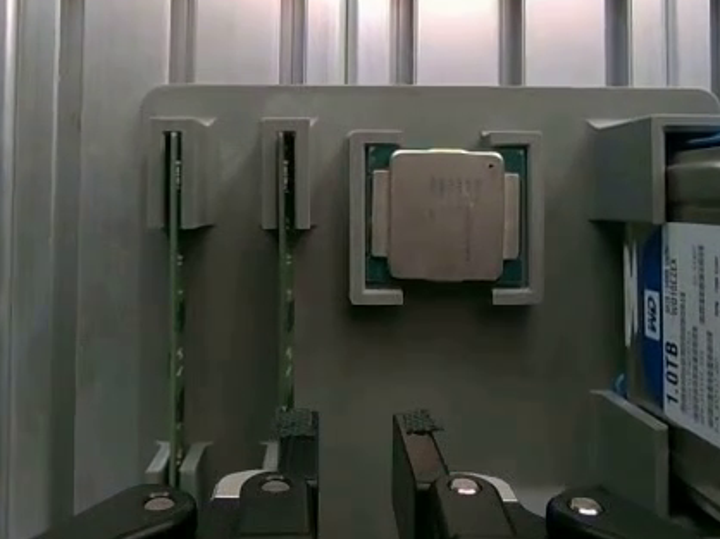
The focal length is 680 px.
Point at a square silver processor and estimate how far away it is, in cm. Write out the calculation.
Pixel: (445, 192)
Edge pixels: (446, 150), (446, 281)
Span in pixels = 281 − 150 = 131 px
Physical span ≈ 4.3 cm
Distance = focal length × physical span / span in pixels = 680 × 4.3 / 131 = 22.3 cm
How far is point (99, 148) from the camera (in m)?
0.242
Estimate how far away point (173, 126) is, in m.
0.215
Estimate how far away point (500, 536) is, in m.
0.092
